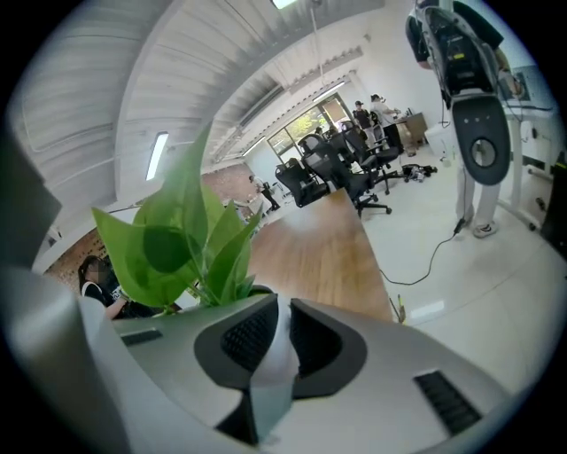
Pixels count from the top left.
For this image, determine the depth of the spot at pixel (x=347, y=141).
5.5 feet.
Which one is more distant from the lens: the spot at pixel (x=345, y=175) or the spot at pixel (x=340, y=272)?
The spot at pixel (x=345, y=175).
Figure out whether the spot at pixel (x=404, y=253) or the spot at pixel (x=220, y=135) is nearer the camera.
The spot at pixel (x=404, y=253).
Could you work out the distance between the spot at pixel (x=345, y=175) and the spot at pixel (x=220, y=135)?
12.5 feet.
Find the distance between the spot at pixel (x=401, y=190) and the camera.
4.9 feet.
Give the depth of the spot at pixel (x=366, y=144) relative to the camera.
5.4 feet.
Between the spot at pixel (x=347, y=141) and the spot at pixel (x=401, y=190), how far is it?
3.4 feet.
